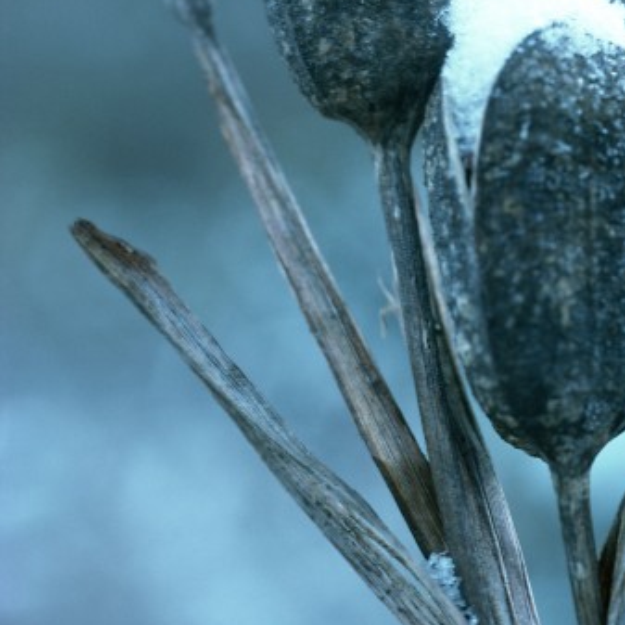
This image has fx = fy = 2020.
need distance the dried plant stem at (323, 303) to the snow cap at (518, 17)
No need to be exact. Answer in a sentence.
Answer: The distance of the dried plant stem at (323, 303) from the snow cap at (518, 17) is about 5 cm.
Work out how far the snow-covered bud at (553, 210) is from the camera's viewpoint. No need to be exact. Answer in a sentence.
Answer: Looking through the camera, the snow-covered bud at (553, 210) is about 15 cm away.
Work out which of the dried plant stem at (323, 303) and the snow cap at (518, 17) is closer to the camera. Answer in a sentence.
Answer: For the dried plant stem at (323, 303) versus the snow cap at (518, 17), closer to the camera is the snow cap.
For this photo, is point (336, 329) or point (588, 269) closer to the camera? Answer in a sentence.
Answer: From the camera's viewpoint, the closer of point (336, 329) and point (588, 269) is point (588, 269).
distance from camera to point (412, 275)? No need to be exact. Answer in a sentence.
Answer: The distance from the camera to point (412, 275) is 17 cm.
